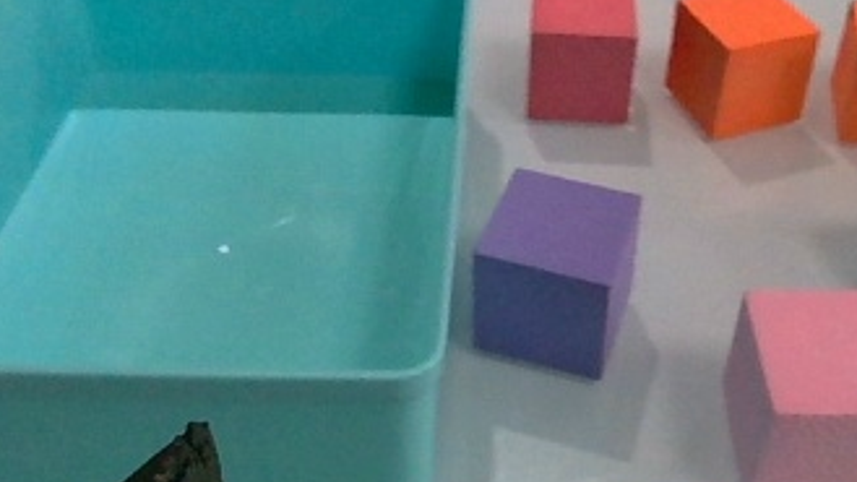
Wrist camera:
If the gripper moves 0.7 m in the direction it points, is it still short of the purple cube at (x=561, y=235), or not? No.
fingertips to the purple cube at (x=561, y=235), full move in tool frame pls Right 0.007 m, down 0.162 m, forward 0.291 m.
